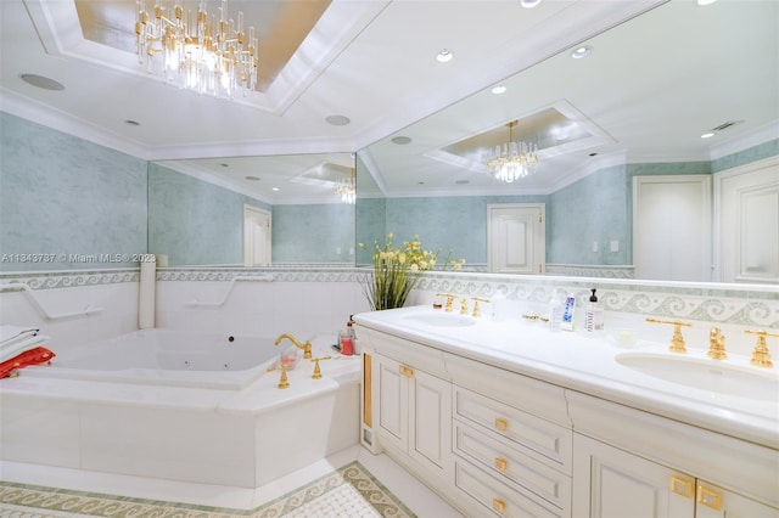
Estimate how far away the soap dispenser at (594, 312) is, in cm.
132.3
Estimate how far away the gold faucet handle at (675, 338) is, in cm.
110.8
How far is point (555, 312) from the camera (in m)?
1.396
